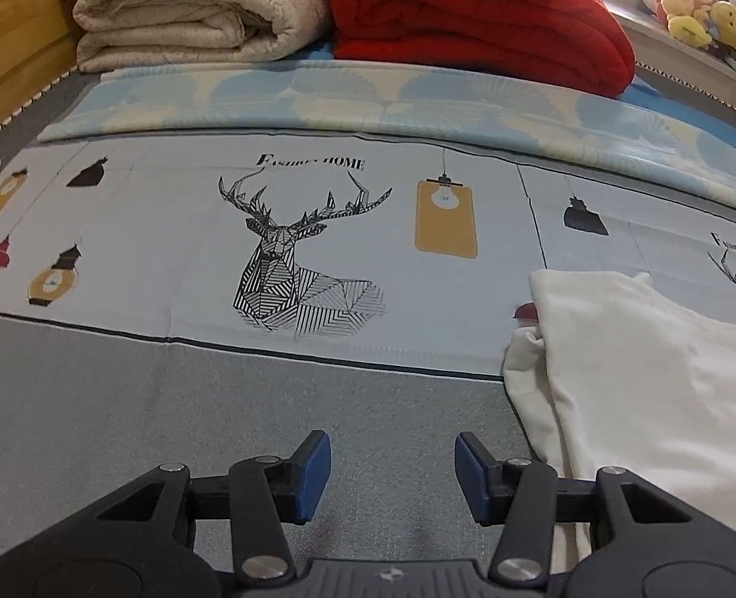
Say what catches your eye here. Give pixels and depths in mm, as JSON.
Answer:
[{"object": "white garment", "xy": [682, 402], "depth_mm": 263}, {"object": "grey bedspread", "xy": [116, 414], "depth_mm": 274}]

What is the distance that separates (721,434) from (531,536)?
32.2cm

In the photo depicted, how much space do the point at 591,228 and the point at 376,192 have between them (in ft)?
0.80

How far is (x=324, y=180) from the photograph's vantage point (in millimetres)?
462

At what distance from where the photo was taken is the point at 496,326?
0.35 meters

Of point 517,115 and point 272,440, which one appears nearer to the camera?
point 272,440

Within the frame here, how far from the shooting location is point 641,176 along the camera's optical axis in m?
0.54

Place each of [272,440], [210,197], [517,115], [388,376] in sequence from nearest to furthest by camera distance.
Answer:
[272,440] → [388,376] → [210,197] → [517,115]

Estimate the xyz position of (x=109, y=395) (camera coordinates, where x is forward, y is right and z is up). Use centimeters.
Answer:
(28.3, -19.7, -6.8)

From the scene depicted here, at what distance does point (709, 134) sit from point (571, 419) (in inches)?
34.00

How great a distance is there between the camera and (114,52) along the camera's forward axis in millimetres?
687

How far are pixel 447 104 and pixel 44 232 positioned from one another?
1.864 feet

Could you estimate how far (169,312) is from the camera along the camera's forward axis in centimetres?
33.6

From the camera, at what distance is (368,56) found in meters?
0.70

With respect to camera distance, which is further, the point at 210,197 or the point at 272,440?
the point at 210,197

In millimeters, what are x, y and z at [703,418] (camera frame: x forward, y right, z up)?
(260, 264, -89)

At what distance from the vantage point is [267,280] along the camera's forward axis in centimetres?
36.4

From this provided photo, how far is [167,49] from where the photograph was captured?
68.2cm
